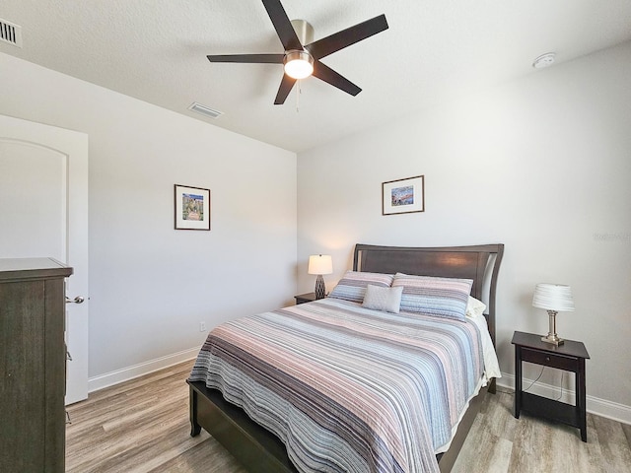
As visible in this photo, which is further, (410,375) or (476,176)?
(476,176)

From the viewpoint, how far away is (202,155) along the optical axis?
11.2 ft

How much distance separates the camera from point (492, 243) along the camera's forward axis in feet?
8.80

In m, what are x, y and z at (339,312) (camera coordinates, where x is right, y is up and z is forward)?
(0.21, -0.67, 2.46)

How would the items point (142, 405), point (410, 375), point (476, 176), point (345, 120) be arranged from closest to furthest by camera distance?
point (410, 375) → point (142, 405) → point (476, 176) → point (345, 120)

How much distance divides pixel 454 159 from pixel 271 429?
289cm

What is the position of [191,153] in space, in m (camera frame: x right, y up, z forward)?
(-1.45, 0.98, 3.31)

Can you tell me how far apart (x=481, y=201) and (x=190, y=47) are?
2.88m

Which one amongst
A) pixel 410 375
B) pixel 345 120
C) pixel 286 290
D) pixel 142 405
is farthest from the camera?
pixel 286 290

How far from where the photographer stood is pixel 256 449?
1469mm

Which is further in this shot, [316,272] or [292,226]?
[292,226]

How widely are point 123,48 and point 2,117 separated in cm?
101

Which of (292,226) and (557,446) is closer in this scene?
(557,446)

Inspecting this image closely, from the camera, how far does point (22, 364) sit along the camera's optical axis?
0.85 metres

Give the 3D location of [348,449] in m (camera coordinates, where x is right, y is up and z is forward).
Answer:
(0.13, -0.83, 1.10)

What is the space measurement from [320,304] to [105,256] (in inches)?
82.8

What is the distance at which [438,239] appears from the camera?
305 cm

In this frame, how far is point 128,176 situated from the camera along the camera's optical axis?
2838 millimetres

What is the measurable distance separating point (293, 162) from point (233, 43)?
246 centimetres

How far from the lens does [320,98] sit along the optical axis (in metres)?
2.89

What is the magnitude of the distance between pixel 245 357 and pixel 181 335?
193cm

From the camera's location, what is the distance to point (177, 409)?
2.31 meters

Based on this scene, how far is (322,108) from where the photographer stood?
311 centimetres
